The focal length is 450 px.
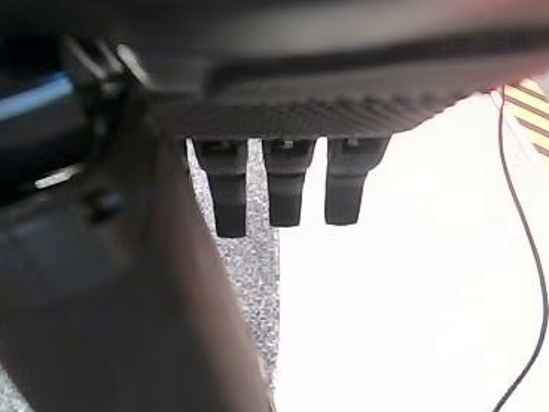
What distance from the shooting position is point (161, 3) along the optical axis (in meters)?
0.051

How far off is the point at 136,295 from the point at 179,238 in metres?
0.011

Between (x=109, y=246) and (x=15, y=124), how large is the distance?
0.018 metres

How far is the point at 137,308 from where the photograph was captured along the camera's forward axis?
6.2 centimetres

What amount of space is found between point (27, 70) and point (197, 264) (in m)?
0.035

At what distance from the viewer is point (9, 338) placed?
0.059m

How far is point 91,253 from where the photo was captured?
0.057m

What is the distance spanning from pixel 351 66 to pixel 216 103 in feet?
0.060

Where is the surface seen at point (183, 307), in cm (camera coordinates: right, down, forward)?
(-1.4, 1.6, 6.8)

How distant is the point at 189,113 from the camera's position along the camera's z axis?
65 mm

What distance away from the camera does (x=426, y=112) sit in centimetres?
7.2

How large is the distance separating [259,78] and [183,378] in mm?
48

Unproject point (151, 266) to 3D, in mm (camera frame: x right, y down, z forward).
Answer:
(-18, 9, 62)

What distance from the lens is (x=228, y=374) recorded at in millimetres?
79

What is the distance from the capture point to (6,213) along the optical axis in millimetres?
53

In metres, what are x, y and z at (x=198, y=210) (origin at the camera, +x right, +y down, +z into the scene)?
(-0.013, 0.001, 0.074)

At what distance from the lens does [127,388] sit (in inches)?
2.66
